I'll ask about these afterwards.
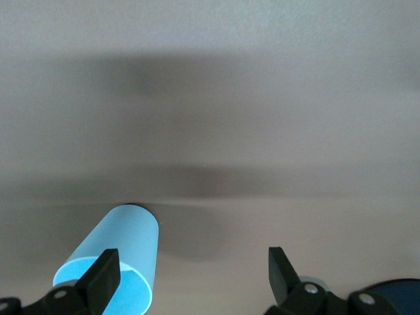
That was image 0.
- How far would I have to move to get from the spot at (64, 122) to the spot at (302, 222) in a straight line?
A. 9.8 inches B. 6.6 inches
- A
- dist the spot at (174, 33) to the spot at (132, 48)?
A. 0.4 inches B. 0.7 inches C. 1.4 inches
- C
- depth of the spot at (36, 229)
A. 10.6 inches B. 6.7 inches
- A
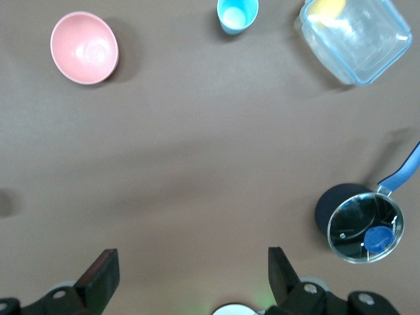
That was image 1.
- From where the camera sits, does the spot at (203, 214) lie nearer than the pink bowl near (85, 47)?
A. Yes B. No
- B
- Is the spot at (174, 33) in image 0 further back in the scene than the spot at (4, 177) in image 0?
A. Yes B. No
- B
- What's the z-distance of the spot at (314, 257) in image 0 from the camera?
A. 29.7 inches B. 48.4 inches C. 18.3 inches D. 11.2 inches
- D
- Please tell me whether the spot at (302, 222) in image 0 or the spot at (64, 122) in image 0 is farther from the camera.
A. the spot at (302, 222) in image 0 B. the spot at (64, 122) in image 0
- A
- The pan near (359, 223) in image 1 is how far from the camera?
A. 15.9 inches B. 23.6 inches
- B
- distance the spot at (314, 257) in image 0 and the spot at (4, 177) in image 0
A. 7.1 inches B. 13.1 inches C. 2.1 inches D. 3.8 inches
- B
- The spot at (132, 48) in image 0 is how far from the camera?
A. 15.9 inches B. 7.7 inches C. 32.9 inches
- B
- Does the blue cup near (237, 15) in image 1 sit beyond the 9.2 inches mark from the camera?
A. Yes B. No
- A
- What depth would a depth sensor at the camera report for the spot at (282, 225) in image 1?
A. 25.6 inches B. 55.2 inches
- A
